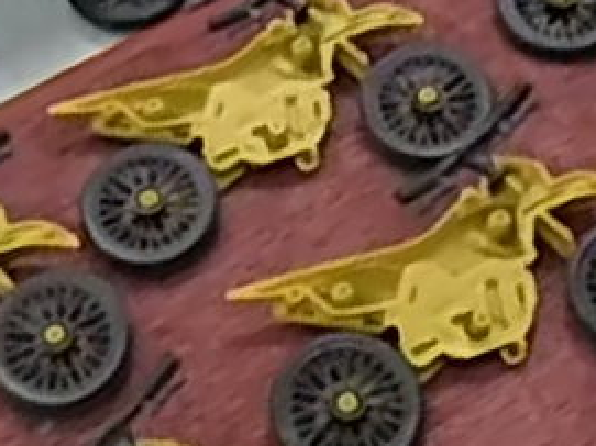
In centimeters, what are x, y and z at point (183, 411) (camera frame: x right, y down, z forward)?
(-3.0, 4.9, 37.6)

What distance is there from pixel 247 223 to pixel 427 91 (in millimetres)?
64

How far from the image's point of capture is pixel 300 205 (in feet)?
1.338

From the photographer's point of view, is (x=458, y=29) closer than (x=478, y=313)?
No

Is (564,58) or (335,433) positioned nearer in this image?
(335,433)

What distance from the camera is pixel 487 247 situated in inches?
15.44

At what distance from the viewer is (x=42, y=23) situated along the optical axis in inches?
17.83

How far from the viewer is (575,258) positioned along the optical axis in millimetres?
387

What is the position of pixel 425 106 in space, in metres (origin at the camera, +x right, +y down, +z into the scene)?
(0.036, -0.033, 0.414)

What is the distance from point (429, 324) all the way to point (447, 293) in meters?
0.010

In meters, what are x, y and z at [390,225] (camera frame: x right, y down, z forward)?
(0.026, 0.001, 0.402)

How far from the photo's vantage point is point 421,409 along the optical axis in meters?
0.367

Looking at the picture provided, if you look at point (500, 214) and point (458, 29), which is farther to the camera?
point (458, 29)

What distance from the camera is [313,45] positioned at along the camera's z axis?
425 millimetres

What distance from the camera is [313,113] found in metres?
0.415

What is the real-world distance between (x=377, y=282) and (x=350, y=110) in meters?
0.058

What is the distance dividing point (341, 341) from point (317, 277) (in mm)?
18

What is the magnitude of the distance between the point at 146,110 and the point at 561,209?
0.121 m

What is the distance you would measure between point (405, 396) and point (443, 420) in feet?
0.039

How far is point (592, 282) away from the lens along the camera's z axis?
0.383 metres

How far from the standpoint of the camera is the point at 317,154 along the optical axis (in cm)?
41.1
